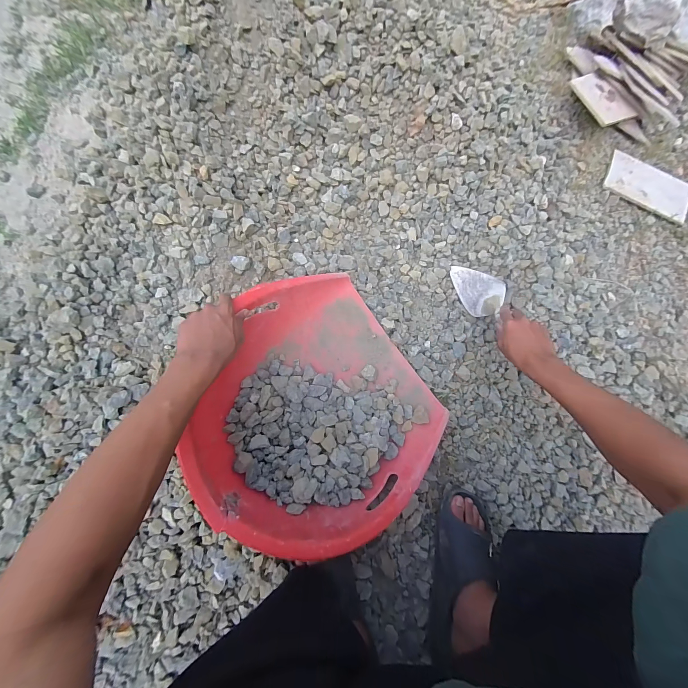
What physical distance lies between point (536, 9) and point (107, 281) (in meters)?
1.57

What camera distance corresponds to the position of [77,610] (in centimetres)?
20.4

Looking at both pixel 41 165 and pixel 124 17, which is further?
pixel 124 17

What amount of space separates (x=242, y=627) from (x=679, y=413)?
36.49 inches

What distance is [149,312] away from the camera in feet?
2.04

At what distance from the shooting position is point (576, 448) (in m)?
0.64

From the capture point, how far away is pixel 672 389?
0.68 metres

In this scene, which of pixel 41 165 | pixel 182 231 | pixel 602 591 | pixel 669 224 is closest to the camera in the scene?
pixel 602 591

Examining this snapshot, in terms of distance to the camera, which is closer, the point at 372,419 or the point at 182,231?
the point at 372,419

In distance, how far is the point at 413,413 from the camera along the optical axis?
58.6 centimetres

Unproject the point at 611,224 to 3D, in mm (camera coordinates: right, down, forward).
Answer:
(726, -322, 807)

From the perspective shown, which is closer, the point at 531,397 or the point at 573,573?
the point at 573,573

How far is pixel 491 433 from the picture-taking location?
64.6 centimetres

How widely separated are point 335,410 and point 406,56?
76.6 cm

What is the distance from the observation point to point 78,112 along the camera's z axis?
0.73 meters

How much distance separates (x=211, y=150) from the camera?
61.7 cm

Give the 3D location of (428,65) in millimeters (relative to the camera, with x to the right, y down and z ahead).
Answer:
(180, -595, 637)

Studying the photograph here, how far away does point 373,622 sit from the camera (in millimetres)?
513

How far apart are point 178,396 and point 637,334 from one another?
95.1 cm

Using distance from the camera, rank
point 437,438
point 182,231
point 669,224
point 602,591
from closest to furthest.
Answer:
1. point 602,591
2. point 437,438
3. point 182,231
4. point 669,224

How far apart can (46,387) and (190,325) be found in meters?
0.38

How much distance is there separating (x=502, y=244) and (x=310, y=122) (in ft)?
1.70

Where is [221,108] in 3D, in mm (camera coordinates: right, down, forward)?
(-257, -493, 624)
